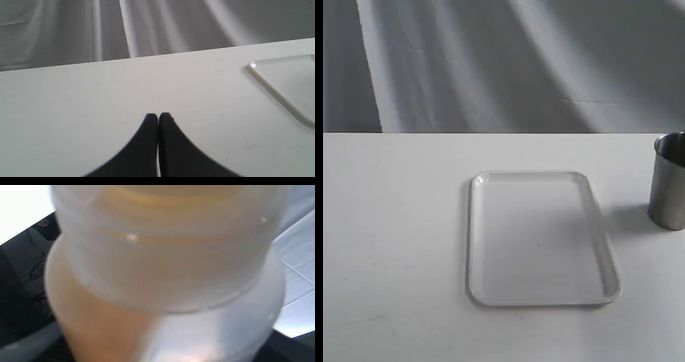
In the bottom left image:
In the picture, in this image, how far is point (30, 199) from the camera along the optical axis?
0.266 meters

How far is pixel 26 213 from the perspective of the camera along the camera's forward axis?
27.7 centimetres

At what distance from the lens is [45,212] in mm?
295
